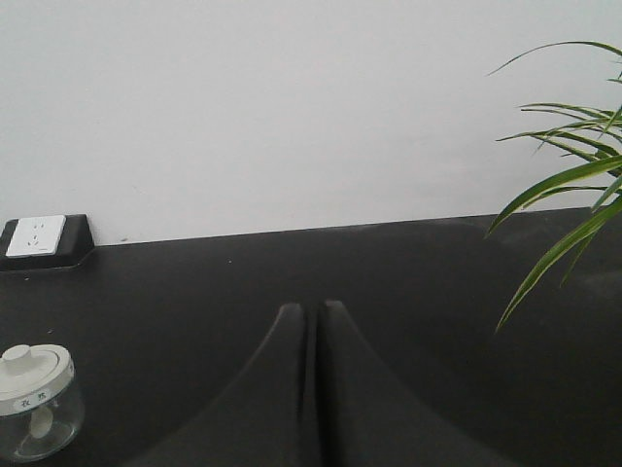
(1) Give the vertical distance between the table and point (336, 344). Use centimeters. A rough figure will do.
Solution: 29
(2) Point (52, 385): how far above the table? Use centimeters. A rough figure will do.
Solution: 7
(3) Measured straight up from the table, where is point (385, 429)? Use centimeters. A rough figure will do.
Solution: 30
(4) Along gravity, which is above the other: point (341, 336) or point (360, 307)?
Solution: point (341, 336)
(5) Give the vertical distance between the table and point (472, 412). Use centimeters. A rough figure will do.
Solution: 0
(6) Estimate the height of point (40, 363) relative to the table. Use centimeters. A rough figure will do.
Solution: 8
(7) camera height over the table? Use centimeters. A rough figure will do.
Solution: 35
